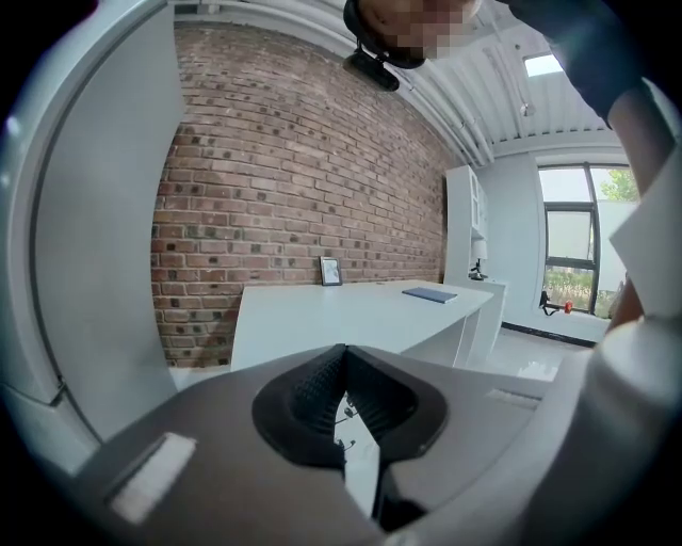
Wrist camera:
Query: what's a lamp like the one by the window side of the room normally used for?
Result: It's used to light up the area around it.
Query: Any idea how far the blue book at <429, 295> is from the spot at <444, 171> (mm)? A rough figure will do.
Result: The Euclidean distance from the blue book at <429, 295> to the spot at <444, 171> measures 1727 mm.
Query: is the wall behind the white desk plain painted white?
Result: No, it's brick.
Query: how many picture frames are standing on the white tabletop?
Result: There is one picture frame.
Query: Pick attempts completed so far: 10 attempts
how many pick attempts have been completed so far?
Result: 10 attempts have been completed so far.
